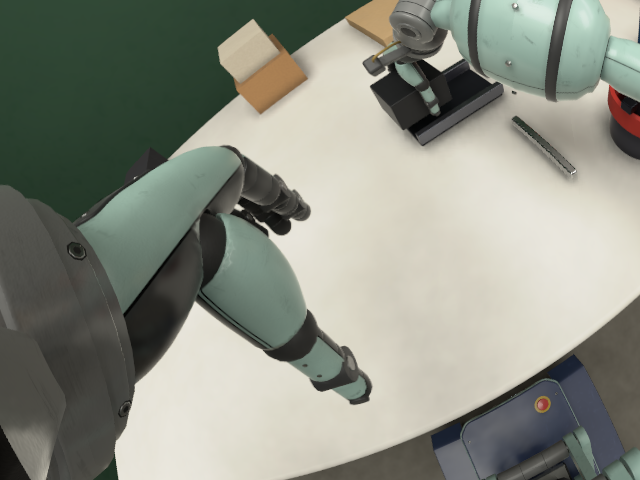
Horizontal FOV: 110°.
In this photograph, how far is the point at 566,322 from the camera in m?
0.304

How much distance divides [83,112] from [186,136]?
51.0 cm

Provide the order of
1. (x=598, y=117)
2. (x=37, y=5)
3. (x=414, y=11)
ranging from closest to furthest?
(x=414, y=11) < (x=598, y=117) < (x=37, y=5)

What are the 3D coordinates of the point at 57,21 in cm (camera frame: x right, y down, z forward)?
(-100.6, -83.8, 79.0)

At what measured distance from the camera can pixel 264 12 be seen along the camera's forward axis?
1095 mm

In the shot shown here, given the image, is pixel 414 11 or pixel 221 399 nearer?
pixel 414 11

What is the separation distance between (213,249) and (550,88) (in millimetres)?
272

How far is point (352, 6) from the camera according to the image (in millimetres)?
1166

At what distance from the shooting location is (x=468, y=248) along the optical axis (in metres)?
0.411

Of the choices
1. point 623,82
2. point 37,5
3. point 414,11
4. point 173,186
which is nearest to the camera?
point 173,186

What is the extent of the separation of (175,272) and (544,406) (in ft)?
3.214

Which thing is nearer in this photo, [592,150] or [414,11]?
[414,11]

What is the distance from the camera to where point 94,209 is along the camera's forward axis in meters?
0.069

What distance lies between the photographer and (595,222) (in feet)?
1.062

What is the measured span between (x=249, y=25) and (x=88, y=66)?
78.9cm

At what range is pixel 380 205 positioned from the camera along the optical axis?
1.690 feet

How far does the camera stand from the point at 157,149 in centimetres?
140.5

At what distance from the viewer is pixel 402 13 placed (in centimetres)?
26.6

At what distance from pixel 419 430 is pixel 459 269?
21.1 cm

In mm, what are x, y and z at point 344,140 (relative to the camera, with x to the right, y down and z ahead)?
(47, -193, 623)

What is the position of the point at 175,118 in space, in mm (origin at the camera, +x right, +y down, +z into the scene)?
(-647, -544, 1324)

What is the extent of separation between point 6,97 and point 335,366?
1.699 m

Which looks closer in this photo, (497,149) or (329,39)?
(497,149)
